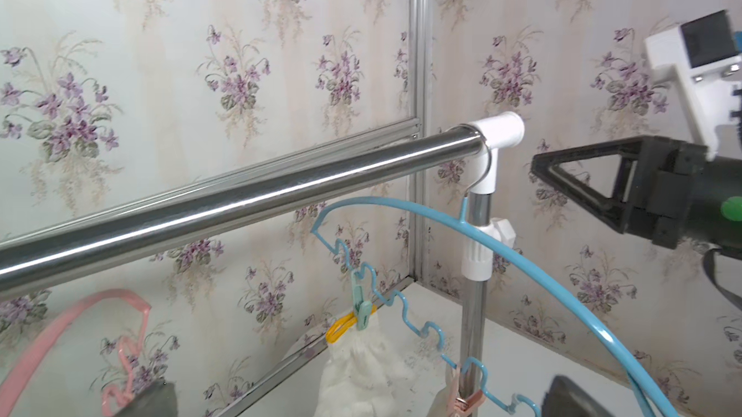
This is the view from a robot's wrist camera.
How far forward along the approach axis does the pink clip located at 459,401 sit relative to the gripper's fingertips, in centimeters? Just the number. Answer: 18.1
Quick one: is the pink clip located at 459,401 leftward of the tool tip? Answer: nope
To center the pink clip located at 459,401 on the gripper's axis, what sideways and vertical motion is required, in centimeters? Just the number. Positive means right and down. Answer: 9.9, 26.5
